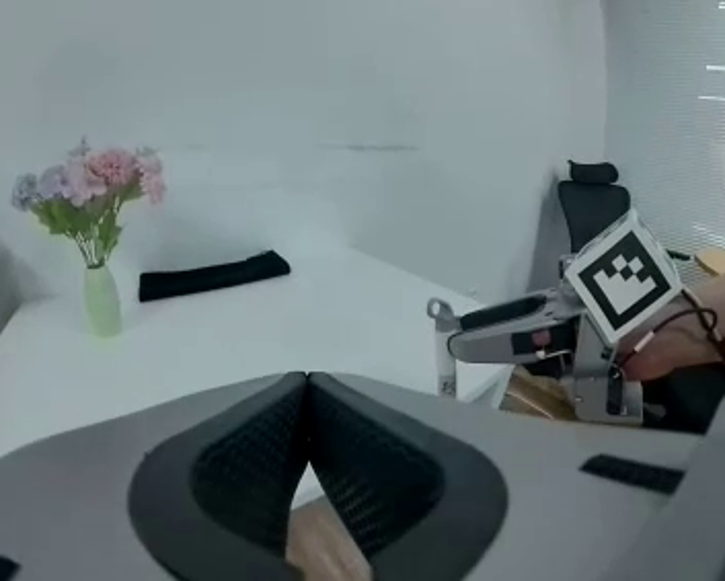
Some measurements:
more remote of the point at (241, 362) and the point at (393, 81):
The point at (393, 81).
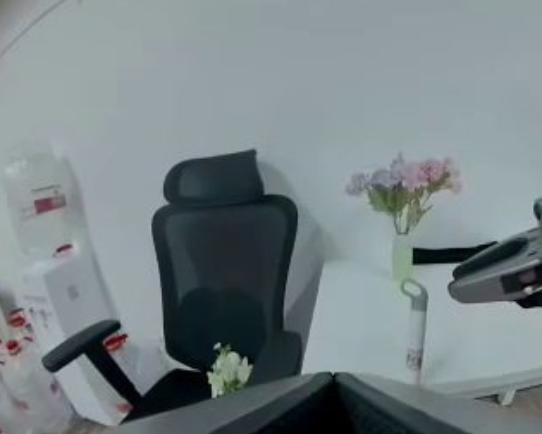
more remote of the point at (157, 357) and the point at (400, 365):
The point at (157, 357).
